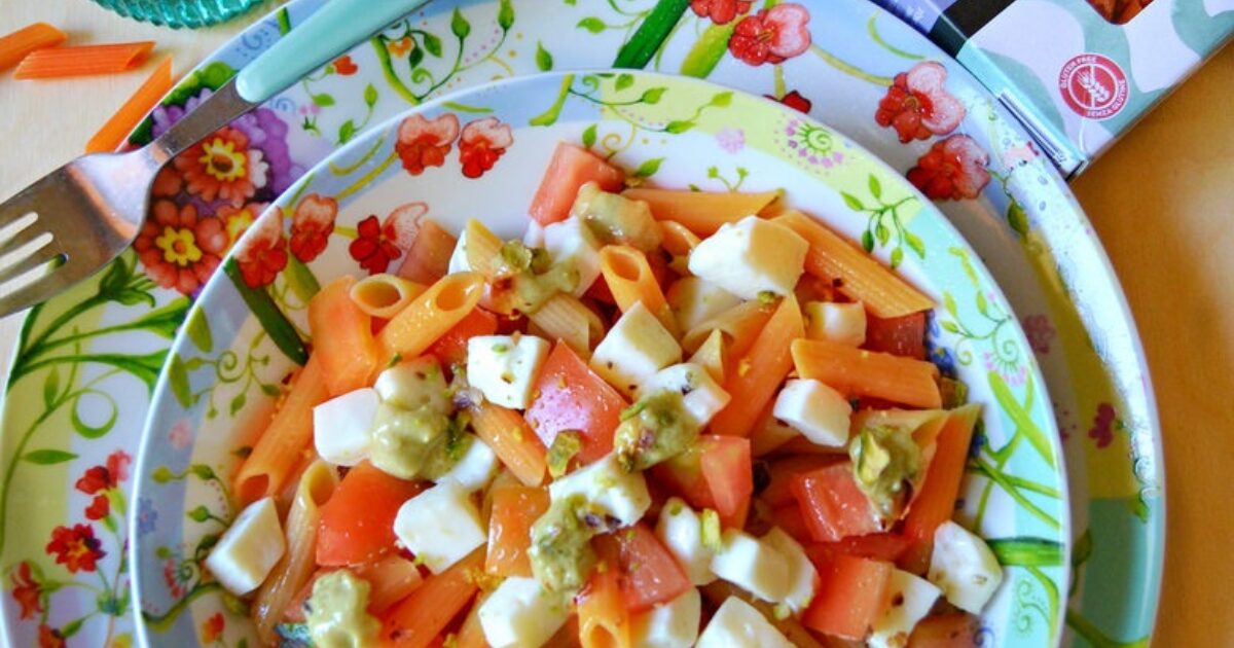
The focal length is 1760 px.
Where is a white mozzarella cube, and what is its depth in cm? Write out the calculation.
Location: (752, 258)
Opposite edges: (690, 258), (804, 257)
Apparent size = √((804 − 690)² + (258 − 257)²) = 114 px
Actual size ≈ 2.6 cm
Depth = focal length × actual size ÷ apparent size = 1760 × 2.6 ÷ 114 = 40.1 cm
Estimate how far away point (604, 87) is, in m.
0.418
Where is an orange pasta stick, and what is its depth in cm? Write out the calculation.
Location: (699, 206)
Opposite edges: (622, 193), (777, 196)
Apparent size = √((777 − 622)² + (196 − 193)²) = 155 px
Actual size ≈ 3.7 cm
Depth = focal length × actual size ÷ apparent size = 1760 × 3.7 ÷ 155 = 42.0 cm
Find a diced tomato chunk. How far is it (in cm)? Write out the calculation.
Location: (570, 180)
Opposite edges: (529, 211), (604, 160)
Apparent size = √((604 − 529)² + (211 − 160)²) = 91 px
Actual size ≈ 2.2 cm
Depth = focal length × actual size ÷ apparent size = 1760 × 2.2 ÷ 91 = 42.5 cm
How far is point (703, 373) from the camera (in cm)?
39.4
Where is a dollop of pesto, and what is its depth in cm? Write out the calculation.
Location: (884, 467)
Opposite edges: (880, 426), (893, 519)
Apparent size = √((893 − 880)² + (519 − 426)²) = 94 px
Actual size ≈ 2.1 cm
Depth = focal length × actual size ÷ apparent size = 1760 × 2.1 ÷ 94 = 39.3 cm
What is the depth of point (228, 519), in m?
0.415
